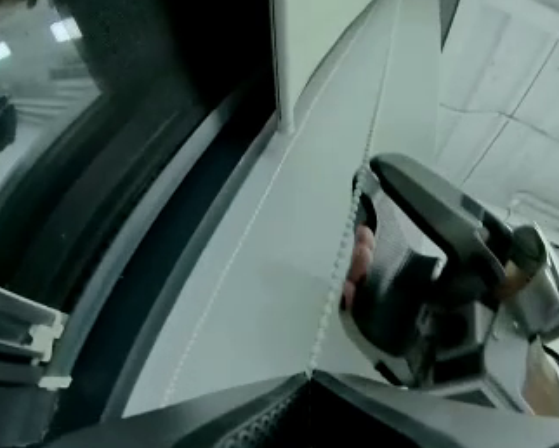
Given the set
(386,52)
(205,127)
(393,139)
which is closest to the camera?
(205,127)

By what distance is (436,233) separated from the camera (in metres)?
0.139

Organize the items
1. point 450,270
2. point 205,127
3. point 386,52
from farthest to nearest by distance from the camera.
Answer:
point 386,52, point 205,127, point 450,270

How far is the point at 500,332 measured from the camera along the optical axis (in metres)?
0.106

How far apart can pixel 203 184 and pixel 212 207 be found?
2.9cm

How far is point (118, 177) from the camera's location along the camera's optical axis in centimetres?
22.9

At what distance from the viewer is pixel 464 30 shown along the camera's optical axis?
957 mm

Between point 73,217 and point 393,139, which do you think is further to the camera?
point 393,139

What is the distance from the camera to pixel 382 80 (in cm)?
44.8

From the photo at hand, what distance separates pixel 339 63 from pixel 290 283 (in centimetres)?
46.4

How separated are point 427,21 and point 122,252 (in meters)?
0.994

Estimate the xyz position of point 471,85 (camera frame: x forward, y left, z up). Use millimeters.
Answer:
(1295, -1162, 897)

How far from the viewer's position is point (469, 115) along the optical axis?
1.452 metres

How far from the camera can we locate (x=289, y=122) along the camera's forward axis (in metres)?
0.371

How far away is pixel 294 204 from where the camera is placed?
317mm

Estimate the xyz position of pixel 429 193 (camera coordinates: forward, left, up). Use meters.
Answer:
(0.139, -0.088, 0.019)

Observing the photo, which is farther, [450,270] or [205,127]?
[205,127]

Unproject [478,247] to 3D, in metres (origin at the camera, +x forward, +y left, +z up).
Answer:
(0.126, -0.115, -0.012)

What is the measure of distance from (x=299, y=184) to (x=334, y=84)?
0.249m

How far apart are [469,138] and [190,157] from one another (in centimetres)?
204.1

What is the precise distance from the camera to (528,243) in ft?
0.409

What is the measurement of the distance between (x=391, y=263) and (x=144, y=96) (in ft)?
0.869

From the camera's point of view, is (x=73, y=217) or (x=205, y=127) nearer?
(x=73, y=217)
